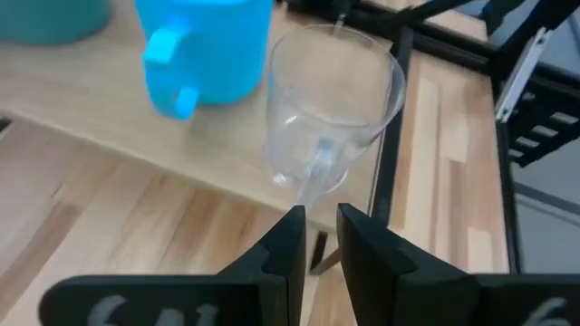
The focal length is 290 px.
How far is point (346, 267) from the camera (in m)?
0.09
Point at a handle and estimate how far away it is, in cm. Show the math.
Pixel: (174, 96)
Edges: (165, 26), (175, 118)
Size in the image = √((175 − 165)² + (118 − 26)²) = 93 px
Physical size ≈ 5.3 cm
Depth = focal length × physical size / size in the image = 290 × 5.3 / 93 = 16.5 cm
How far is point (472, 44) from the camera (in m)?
0.57
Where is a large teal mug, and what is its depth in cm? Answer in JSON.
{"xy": [39, 22], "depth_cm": 21.5}
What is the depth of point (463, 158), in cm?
45.8
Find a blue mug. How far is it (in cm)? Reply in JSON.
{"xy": [204, 54], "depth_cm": 17.1}
